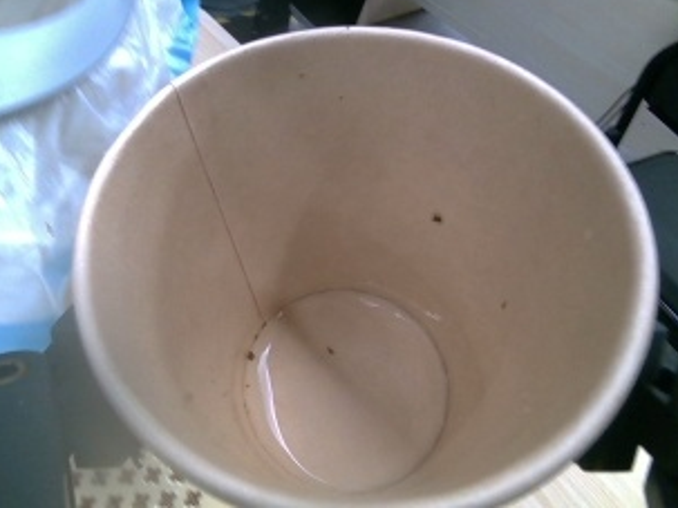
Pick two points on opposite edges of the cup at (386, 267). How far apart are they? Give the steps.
Physical size ≈ 8.1 cm
Edges: (74, 267), (654, 267)
Size in the image = 654 − 74 = 580 px
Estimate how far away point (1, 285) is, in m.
0.156
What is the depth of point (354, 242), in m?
0.161
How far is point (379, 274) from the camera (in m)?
0.167
